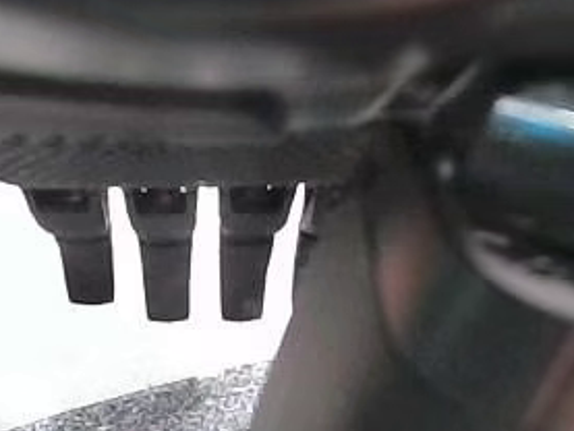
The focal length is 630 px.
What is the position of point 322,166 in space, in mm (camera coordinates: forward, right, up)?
(73, 4, 5)

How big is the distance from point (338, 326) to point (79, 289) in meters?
0.113

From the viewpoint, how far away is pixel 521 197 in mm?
53

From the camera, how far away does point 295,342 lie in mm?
69

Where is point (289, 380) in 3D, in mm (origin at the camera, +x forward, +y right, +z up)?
(69, 0, -18)

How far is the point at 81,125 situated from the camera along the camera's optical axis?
6.2 cm

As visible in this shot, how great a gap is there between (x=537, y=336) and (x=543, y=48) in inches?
0.85

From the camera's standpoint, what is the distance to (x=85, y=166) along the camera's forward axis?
0.081 meters

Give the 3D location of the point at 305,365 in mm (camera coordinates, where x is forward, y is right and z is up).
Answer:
(65, 2, -16)

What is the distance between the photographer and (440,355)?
2.03 inches

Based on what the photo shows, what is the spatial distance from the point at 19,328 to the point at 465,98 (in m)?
0.481

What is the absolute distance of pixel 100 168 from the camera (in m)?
0.081

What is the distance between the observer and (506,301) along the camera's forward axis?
1.98 inches

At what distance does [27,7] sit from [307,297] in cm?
3.8

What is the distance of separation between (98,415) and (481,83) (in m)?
0.471

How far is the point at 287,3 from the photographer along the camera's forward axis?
0.166 feet

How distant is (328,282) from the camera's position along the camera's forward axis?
2.53 inches
